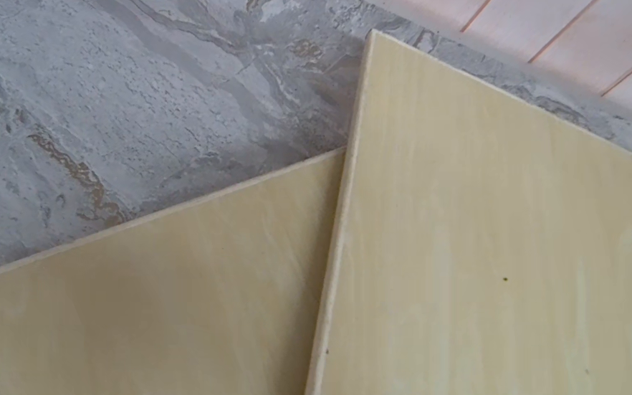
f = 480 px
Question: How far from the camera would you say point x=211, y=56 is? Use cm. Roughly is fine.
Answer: 30

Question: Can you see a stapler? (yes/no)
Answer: no

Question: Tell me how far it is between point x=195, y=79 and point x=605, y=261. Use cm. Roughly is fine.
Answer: 24

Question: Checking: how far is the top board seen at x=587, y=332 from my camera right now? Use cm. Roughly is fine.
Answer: 25

